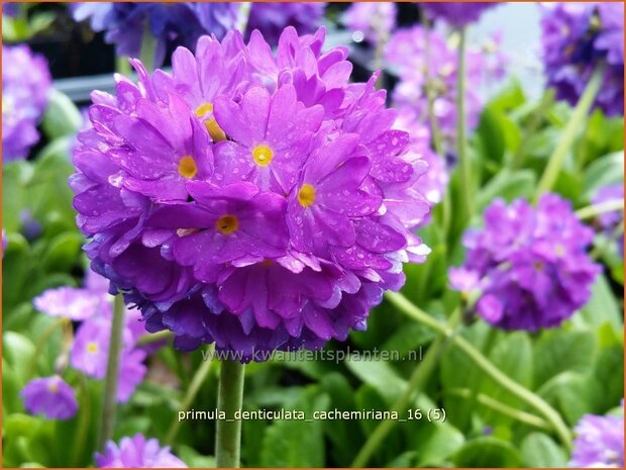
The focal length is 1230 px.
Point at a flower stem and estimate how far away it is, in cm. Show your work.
Position in the image: (462, 124)
Endpoints: (460, 29), (468, 217)
Size in pixels = sqrt((468 - 460)**2 + (217 - 29)**2) = 188 px
Real size ~ 6.9 cm
Depth = focal length * real size / size in pixels = 1230 * 6.9 / 188 = 45.1 cm
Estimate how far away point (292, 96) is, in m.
0.220
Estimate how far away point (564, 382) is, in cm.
38.5
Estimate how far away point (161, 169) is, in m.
0.221
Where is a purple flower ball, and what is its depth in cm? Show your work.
Position in the image: (249, 194)
Endpoints: (77, 167), (425, 221)
Size in pixels = sqrt((425 - 77)**2 + (221 - 167)**2) = 352 px
Real size ~ 6.3 cm
Depth = focal length * real size / size in pixels = 1230 * 6.3 / 352 = 22.0 cm
